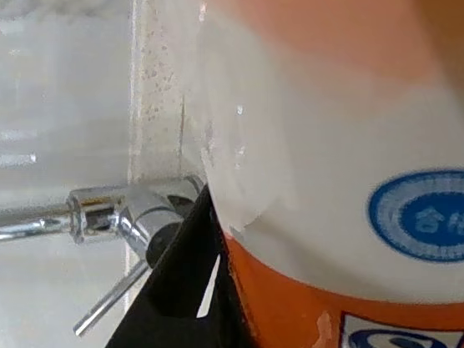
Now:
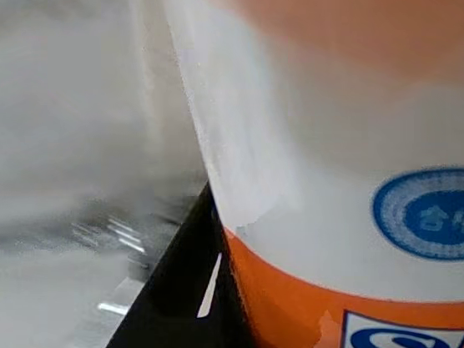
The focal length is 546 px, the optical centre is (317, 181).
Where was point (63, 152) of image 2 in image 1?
[51, 143]
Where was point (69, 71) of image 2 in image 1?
[70, 65]
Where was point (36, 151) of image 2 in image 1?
[25, 139]
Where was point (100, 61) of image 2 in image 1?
[100, 59]
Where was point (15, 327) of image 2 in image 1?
out of view
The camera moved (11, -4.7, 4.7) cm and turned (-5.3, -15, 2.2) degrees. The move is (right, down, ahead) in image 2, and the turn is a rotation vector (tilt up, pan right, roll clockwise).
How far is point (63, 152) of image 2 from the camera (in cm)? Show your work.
In image 1: (51, 143)
Lens distortion: small
Corrected for the turn = (51, 143) rotated by (5.3, 15, -2.2) degrees = (207, 104)
Shift in x = 207 - 63 = 144 px
Pixels from centre = 207 - 317 = -110 px
Depth = (focal length × move right - pixels from centre × move ahead) / shift = (546 × 11 - (-110) × 4.7) / 144 = (6006 - (-517)) / 144 = 6523 / 144 = 45.3 cm
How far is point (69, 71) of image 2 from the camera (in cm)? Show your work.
In image 1: (70, 65)
Lens distortion: small
Corrected for the turn = (70, 65) rotated by (5.3, 15, -2.2) degrees = (219, 29)
Shift in x = 219 - 69 = 150 px
Pixels from centre = 219 - 317 = -98 px
Depth = (focal length × move right - pixels from centre × move ahead) / shift = (546 × 11 - (-98) × 4.7) / 150 = (6006 - (-460.6)) / 150 = 6466.6 / 150 = 43.1 cm
